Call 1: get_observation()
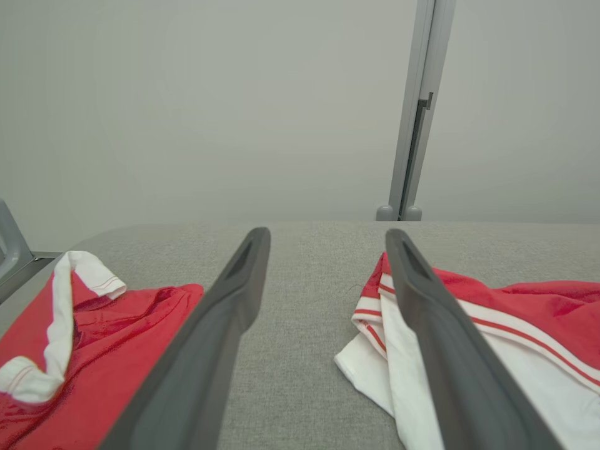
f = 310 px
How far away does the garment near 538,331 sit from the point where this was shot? About 7.5 in.
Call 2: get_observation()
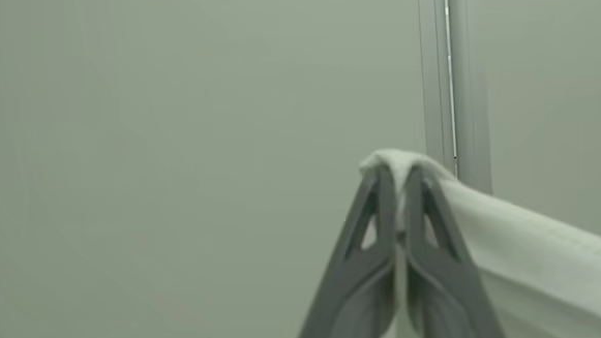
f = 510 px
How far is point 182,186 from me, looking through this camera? About 21.3 in.
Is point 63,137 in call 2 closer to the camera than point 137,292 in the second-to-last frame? No.
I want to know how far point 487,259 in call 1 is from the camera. About 13.2 in.
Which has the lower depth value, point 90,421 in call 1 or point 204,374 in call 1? Point 204,374 in call 1.
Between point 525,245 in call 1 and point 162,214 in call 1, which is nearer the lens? Point 525,245 in call 1.
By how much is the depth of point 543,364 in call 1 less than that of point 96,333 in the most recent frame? 14.3 in.
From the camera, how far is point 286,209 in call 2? About 21.1 in.
